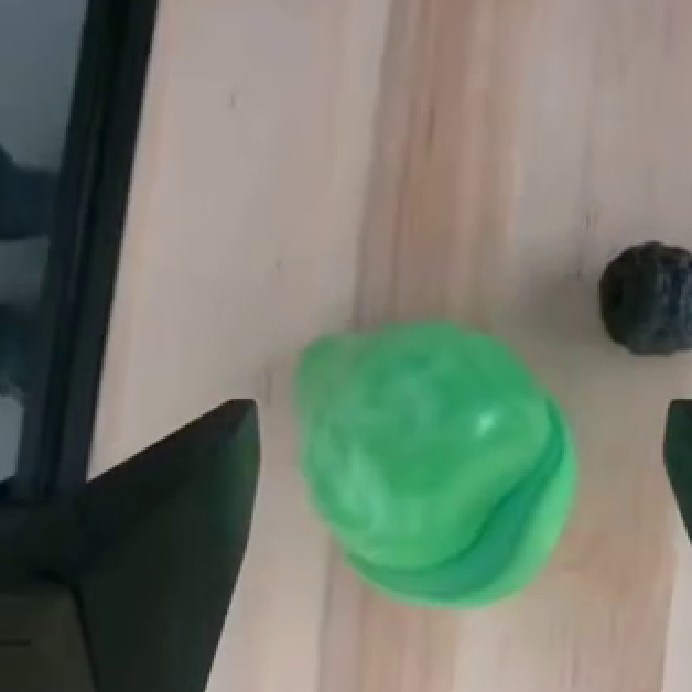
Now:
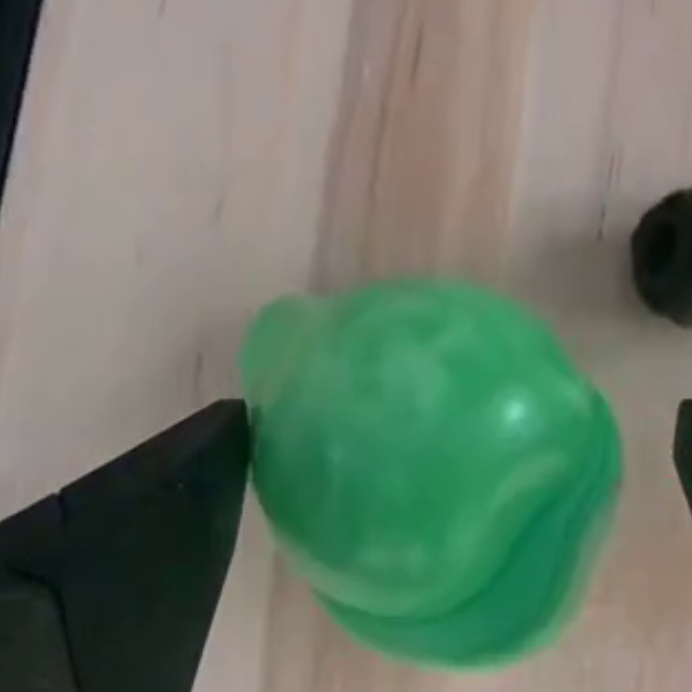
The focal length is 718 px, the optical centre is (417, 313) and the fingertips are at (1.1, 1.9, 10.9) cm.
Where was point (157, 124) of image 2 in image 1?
[233, 192]
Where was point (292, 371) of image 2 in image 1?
[326, 390]
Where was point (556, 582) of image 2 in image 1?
[517, 544]
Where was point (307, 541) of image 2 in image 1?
[339, 512]
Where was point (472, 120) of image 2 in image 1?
[475, 184]
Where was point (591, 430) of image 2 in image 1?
[547, 437]
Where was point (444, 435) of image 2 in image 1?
[433, 439]
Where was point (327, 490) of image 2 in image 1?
[350, 477]
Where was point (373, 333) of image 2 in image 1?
[382, 364]
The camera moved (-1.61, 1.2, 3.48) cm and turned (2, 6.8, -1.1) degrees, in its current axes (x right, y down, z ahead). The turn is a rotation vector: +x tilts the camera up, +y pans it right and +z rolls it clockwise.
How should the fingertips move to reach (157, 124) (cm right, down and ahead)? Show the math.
Same point in image 1: (233, 192)
Lens distortion: small
Corrected for the turn = (233, 192) rotated by (-2, -6.8, 1.1) degrees = (142, 209)
Disparity in y = 209 − 124 = 85 px
Pixels from centre = 209 − 313 = -104 px
Depth = (focal length × move down − pixels from centre × move ahead) ÷ disparity = (718 × 1.2 − (-104) × 3.48) ÷ 85 = (861.6 − (-361.92)) ÷ 85 = 1223.52 ÷ 85 = 14.4 cm
Right of the camera = (x − centre x) × depth ÷ focal length = (157 − 417) × 14.4 ÷ 718 = -5.2 cm
Down from the camera = (y − centre y) × depth ÷ focal length = (124 − 313) × 14.4 ÷ 718 = -3.8 cm
From the fingertips = (right, down, depth) − fingertips = (-5.2, -3.8, 14.4) − (1.1, 1.9, 10.9) = (-6.3, -5.7, 3.5) cm
If I closed now, would that point be between the fingertips? no
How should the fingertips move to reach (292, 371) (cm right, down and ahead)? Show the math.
Same point in image 1: (326, 390)
Lens distortion: small
Corrected for the turn = (326, 390) rotated by (-2, -6.8, 1.1) degrees = (235, 415)
Disparity in x = 235 − 292 = -57 px
Pixels from centre = 235 − 417 = -182 px
Depth = (focal length × move right − pixels from centre × move ahead) ÷ disparity = (718 × (-1.61) − (-182) × 3.48) ÷ (-57) = (-1155.98 − (-633.36)) ÷ (-57) = -522.62 ÷ (-57) = 9.2 cm
Right of the camera = (x − centre x) × depth ÷ focal length = (292 − 417) × 9.2 ÷ 718 = -1.6 cm
Down from the camera = (y − centre y) × depth ÷ focal length = (371 − 313) × 9.2 ÷ 718 = 0.7 cm
From the fingertips = (right, down, depth) − fingertips = (-1.6, 0.7, 9.2) − (1.1, 1.9, 10.9) = (-2.7, -1.2, -1.7) cm
If I closed now, would that point be between the fingertips? maybe
